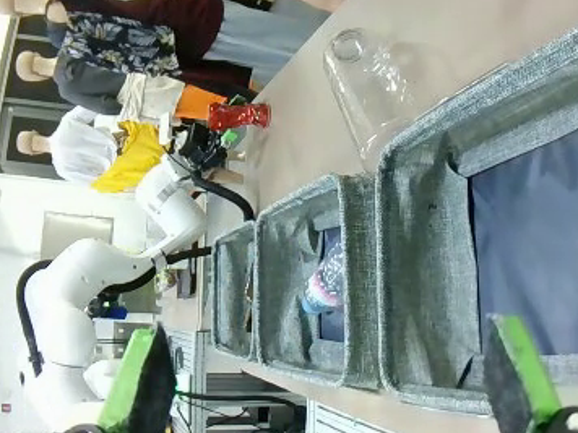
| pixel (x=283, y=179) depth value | 105.5 centimetres. |
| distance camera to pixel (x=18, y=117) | 495.3 centimetres. |
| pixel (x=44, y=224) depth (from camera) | 511.4 centimetres. |
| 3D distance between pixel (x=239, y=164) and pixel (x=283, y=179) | 33.7 centimetres. |
